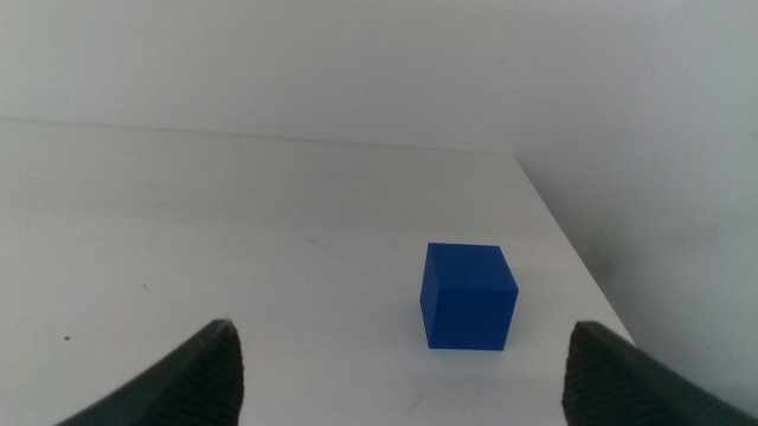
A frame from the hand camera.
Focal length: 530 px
Q: From the tips of the fingers, how far is it to the deep-blue cube in cm?
A: Roughly 20.9 centimetres.
